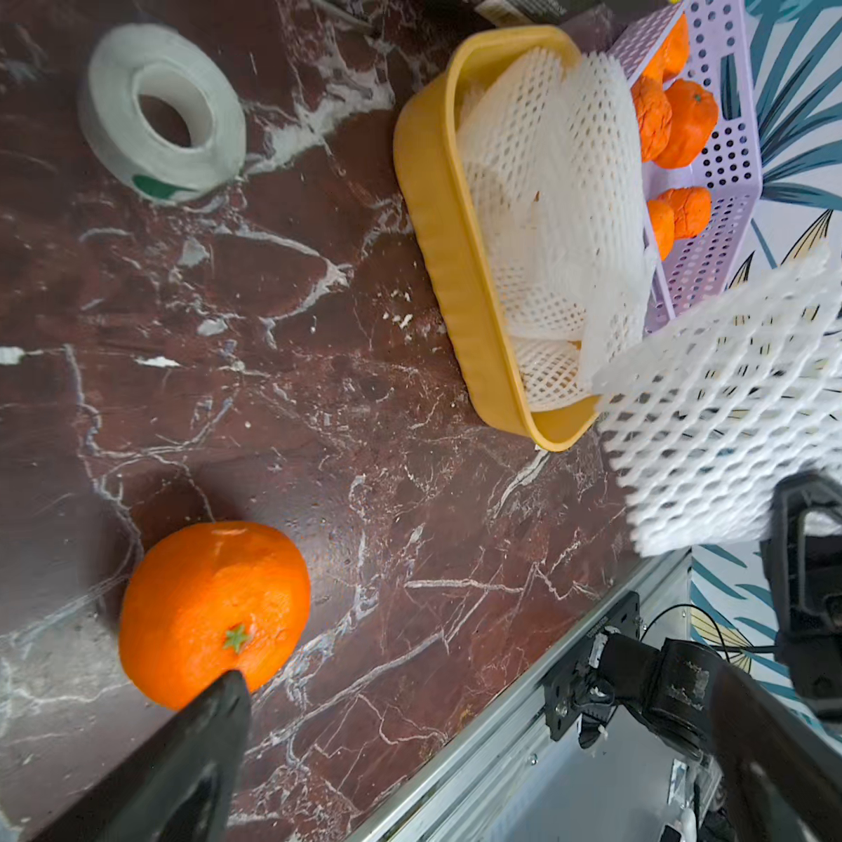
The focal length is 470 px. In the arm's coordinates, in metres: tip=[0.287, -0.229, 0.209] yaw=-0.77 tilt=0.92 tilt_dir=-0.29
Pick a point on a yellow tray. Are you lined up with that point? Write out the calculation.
Yellow tray: pixel (440, 219)
Going straight down, the gripper lands at: (168, 509)
Gap right in the image ≈ 0.135 m
Gap up in the image ≈ 0.142 m
Image right, in the arm's axes = (cos(yaw), sin(yaw)) = (cos(-0.77), sin(-0.77)) = (0.718, -0.696)
Image up, in the arm's axes = (-sin(yaw), cos(yaw)) = (0.696, 0.718)
Move = gap right × image right + gap up × image up = 0.135 × (0.718, -0.696) + 0.142 × (0.696, 0.718) = (0.196, 0.008) m
Target = tip + move = (0.287, -0.229) + (0.196, 0.008) = (0.483, -0.221) m
Length of the move = √(0.196² + 0.008²) = 0.196 m
Lined up (within 0.02 m)? 0.196 ≥ 0.02, so no
